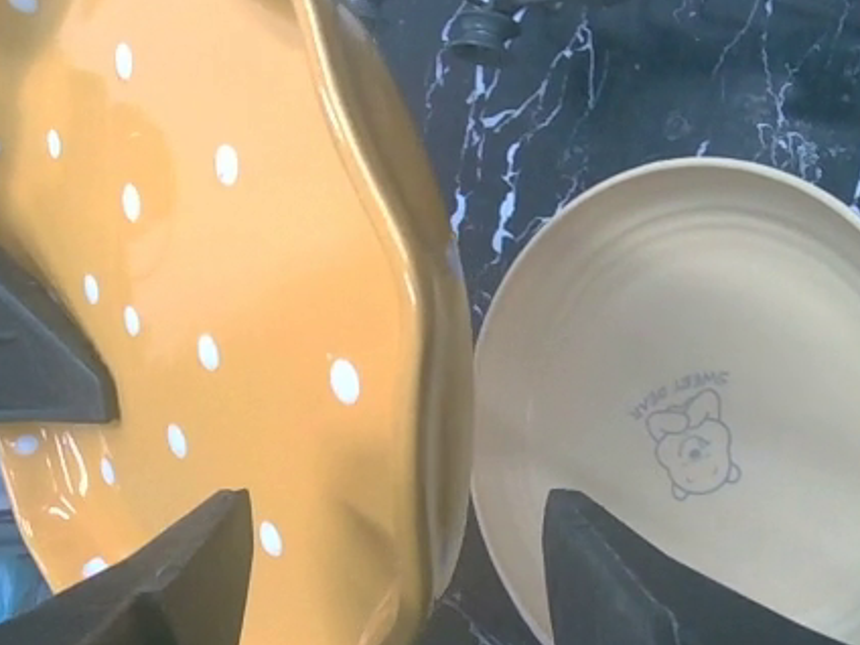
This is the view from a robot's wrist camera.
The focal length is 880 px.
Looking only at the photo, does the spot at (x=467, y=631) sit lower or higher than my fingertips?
In the photo, the spot at (x=467, y=631) appears lower than the fingertips.
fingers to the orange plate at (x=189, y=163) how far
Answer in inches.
Close to 3.4 in.
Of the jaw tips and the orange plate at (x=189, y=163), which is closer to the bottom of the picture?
The jaw tips are closer to the bottom edge than the orange plate at (x=189, y=163).
